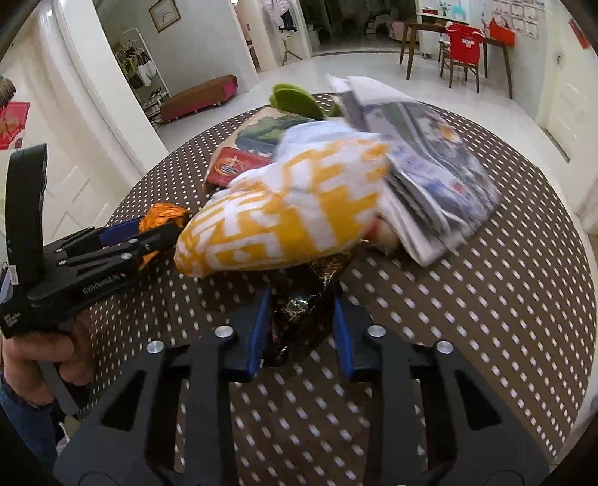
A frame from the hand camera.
* **Euclidean distance the dark crumpled wrapper @ [299, 314] to the surface at [299, 191]:** 5.5 cm
* **the surface at [337, 403] camera range:** 8.7 cm
* **sensor-to-dark crumpled wrapper @ [299, 314] distance:** 10.2 cm
